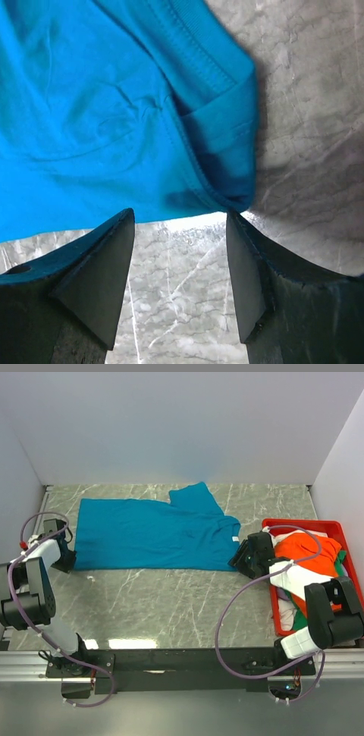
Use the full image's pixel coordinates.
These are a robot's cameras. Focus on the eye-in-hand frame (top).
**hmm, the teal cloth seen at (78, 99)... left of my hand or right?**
left

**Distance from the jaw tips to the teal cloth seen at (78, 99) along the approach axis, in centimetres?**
roughly 7.0 cm

